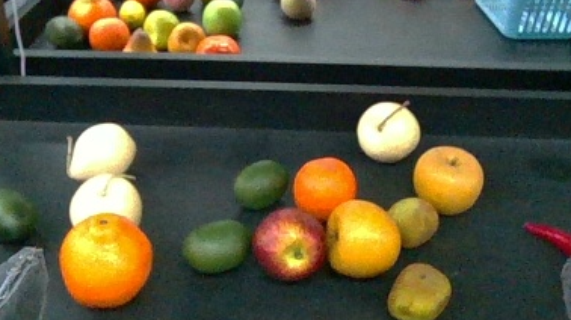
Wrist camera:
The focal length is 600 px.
For the apple located at (289, 245), is its width over 50 mm? Answer yes or no.
Answer: Yes
Give me the range from the camera to the apple located at (289, 245).
Answer: Roughly 661 mm
